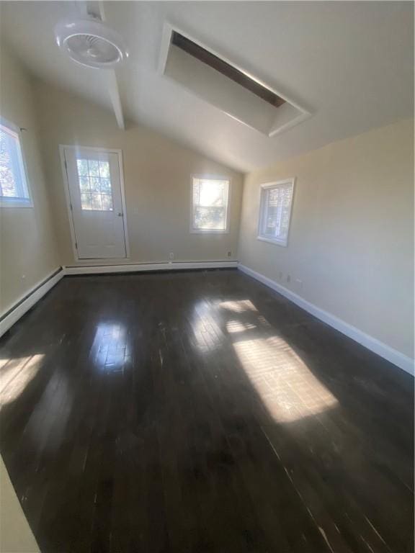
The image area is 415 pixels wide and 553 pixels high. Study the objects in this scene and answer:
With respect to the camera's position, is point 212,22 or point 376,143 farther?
point 376,143

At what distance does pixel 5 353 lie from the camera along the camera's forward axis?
2.11 metres

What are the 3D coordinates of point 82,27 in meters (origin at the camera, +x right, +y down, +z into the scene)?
(-0.75, -1.49, 1.37)

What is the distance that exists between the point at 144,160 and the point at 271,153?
91.7 inches

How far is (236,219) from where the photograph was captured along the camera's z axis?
201 inches

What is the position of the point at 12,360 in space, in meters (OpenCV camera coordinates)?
(-1.72, 0.74, 2.01)

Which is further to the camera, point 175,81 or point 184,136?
point 184,136

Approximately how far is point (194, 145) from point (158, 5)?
251cm

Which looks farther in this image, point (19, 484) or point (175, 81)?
point (175, 81)

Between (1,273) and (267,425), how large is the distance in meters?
3.03

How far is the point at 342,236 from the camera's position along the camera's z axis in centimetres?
264

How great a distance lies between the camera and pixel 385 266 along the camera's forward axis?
2.20m

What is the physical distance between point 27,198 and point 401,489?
4.66 m

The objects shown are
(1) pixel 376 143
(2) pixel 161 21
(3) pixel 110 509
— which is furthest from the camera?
(1) pixel 376 143

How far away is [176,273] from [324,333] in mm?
2997

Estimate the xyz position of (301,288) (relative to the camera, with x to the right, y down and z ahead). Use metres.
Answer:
(1.38, 0.17, 3.34)

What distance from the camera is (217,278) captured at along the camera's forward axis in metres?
4.52

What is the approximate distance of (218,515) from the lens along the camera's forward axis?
41.1 inches

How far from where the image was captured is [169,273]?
15.4 feet

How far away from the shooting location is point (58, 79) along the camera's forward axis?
10.9ft

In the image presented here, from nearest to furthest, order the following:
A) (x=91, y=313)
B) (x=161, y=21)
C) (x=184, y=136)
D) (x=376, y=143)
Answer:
(x=161, y=21) < (x=376, y=143) < (x=91, y=313) < (x=184, y=136)

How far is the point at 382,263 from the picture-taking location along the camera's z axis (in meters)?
2.22

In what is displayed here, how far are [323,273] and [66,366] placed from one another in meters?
2.99
